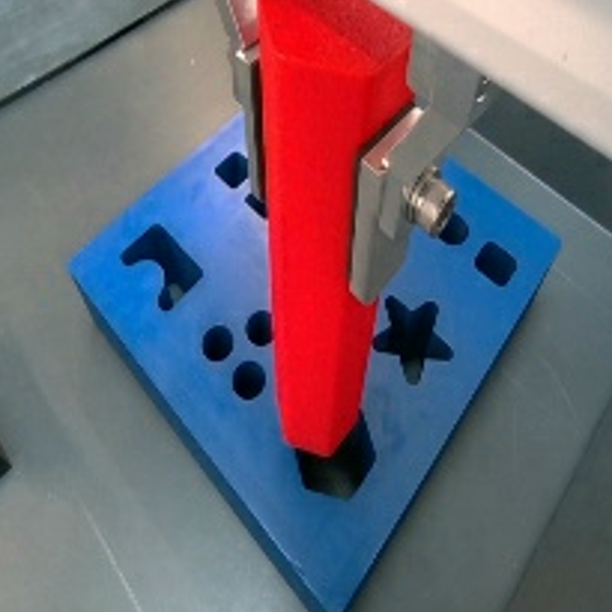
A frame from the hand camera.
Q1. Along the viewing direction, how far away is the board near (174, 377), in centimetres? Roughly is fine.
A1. The board near (174, 377) sits about 26 centimetres away.

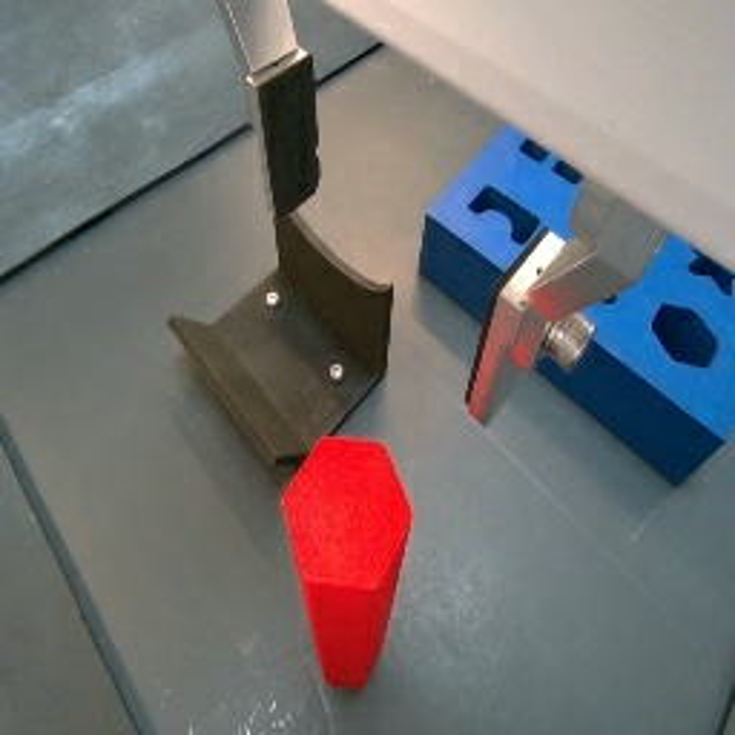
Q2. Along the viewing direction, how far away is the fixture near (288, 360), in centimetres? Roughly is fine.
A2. The fixture near (288, 360) sits about 34 centimetres away.

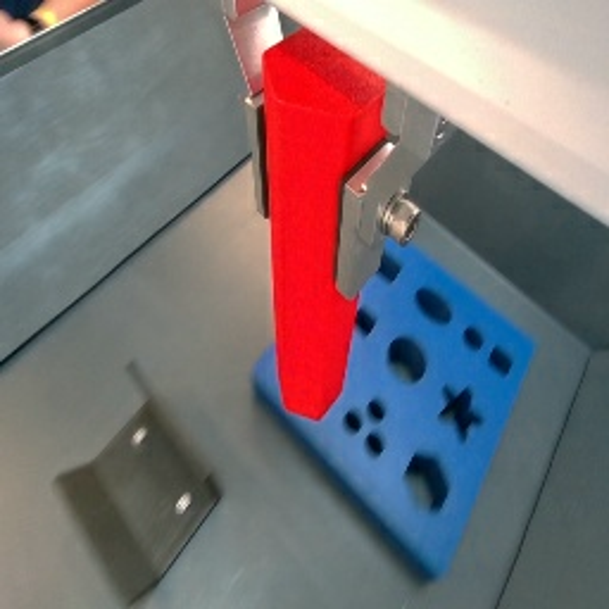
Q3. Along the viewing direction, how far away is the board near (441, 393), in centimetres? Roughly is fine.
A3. The board near (441, 393) sits about 39 centimetres away.

